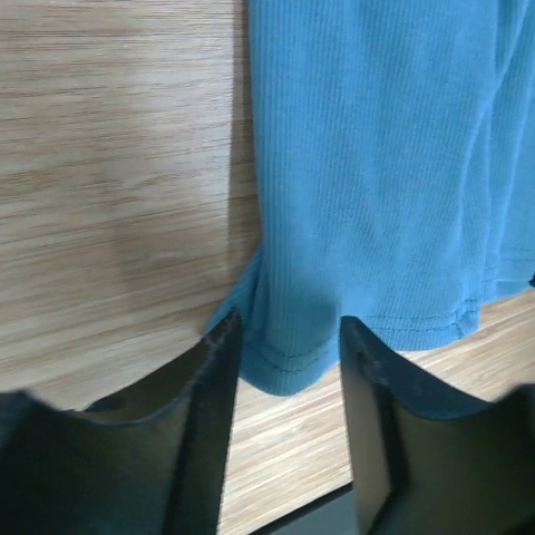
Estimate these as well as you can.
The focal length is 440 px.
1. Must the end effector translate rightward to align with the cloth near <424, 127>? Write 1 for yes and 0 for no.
1
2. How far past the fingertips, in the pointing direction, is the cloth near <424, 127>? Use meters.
About 0.050 meters.
